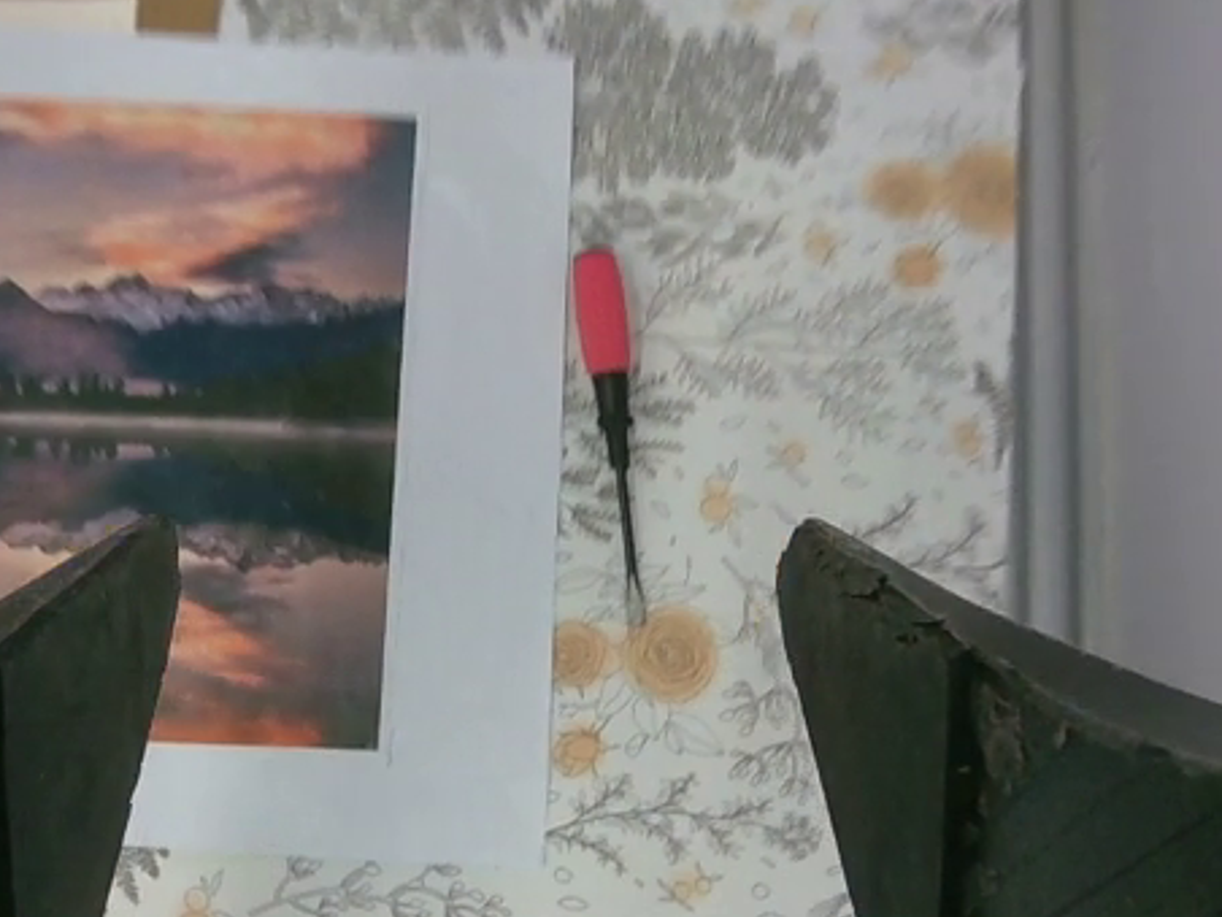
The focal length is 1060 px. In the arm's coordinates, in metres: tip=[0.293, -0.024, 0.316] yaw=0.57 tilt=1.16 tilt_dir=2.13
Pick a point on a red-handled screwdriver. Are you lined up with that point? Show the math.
Red-handled screwdriver: pixel (598, 296)
Where the gripper would land if it went straight down: (472, 660)
Gap right in the image: about 0.056 m
Gap up in the image: about 0.151 m
Image right, in the arm's axes = (cos(yaw), sin(yaw)) = (cos(0.57), sin(0.57)) = (0.842, 0.540)
Image up, in the arm's axes = (-sin(yaw), cos(yaw)) = (-0.540, 0.842)
Move = gap right * image right + gap up * image up = 0.056 * (0.842, 0.540) + 0.151 * (-0.540, 0.842) = (-0.034, 0.157) m
Target = tip + move = (0.293, -0.024) + (-0.034, 0.157) = (0.259, 0.133) m
Length of the move = sqrt((-0.034)^2 + 0.157^2) = 0.161 m
Lined up (within 0.02 m)? 0.161 >= 0.02, so no
